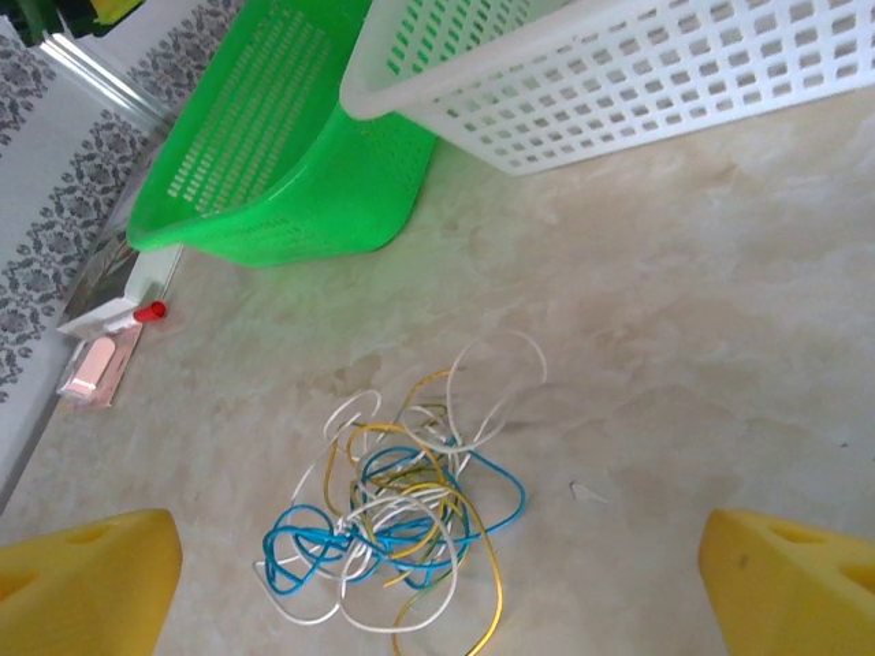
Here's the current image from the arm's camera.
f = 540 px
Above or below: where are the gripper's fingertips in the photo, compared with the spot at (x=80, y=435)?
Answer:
Below
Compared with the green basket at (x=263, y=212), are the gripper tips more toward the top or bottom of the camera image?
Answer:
Bottom
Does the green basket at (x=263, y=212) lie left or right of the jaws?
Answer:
Left
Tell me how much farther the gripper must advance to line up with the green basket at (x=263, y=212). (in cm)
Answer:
About 21.8 centimetres
